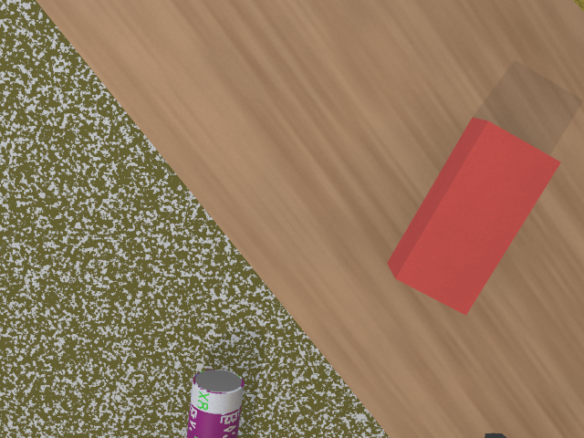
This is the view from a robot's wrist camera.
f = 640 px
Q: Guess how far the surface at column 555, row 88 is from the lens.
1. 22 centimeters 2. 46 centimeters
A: 1
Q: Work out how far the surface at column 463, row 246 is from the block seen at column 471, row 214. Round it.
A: 1 centimeter
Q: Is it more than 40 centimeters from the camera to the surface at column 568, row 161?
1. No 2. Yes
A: 1
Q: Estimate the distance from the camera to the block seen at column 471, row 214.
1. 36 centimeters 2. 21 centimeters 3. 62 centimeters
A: 2
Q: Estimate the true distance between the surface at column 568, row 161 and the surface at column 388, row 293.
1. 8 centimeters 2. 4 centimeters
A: 1
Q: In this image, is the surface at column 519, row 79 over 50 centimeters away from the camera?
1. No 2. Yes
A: 1
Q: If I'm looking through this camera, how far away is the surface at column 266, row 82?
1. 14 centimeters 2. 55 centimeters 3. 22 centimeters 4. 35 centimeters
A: 3
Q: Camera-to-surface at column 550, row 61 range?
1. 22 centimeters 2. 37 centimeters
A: 1
